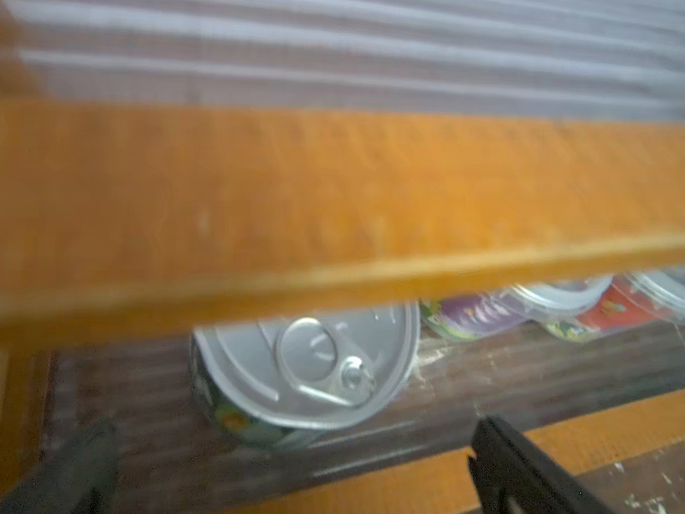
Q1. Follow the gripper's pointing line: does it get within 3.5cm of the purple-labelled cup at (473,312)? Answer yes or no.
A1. no

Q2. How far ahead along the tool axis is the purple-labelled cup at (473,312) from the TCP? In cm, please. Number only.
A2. 6.8

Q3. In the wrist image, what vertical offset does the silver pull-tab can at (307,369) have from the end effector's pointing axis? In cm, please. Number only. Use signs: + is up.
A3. 0.4

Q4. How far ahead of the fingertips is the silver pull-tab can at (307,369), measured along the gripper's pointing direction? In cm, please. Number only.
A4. 1.7

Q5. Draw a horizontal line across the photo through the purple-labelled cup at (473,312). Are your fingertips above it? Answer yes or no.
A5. no

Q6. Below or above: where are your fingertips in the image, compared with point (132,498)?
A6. above

